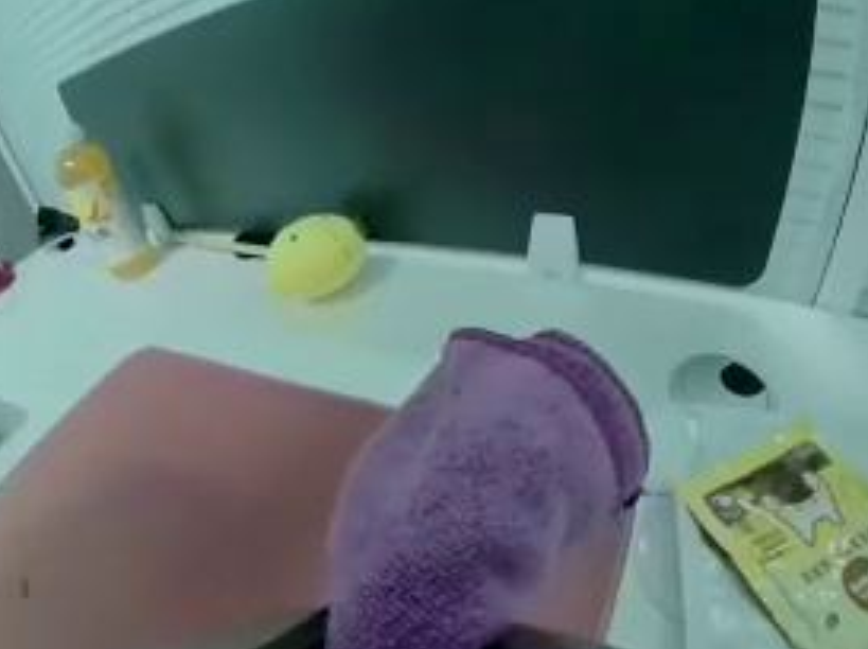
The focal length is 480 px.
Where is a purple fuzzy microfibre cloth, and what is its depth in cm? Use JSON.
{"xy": [516, 453], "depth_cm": 9.4}
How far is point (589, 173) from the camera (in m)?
0.31
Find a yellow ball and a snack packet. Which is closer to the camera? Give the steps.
Yellow ball: at (316, 256), depth ≈ 38.8 cm
Snack packet: at (806, 516), depth ≈ 15.4 cm
Depths: 15.4 < 38.8
Closer: snack packet
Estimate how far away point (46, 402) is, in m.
0.41
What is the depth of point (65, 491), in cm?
31.7
